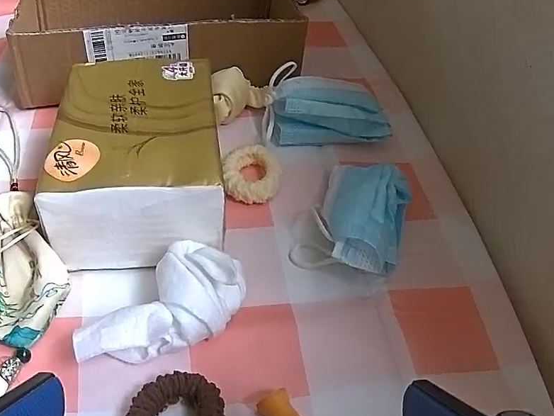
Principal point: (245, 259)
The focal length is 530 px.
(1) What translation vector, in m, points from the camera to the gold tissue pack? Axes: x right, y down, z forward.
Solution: (-0.054, -0.054, 0.268)
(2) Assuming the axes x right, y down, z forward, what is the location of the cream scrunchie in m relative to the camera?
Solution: (0.010, -0.057, 0.357)
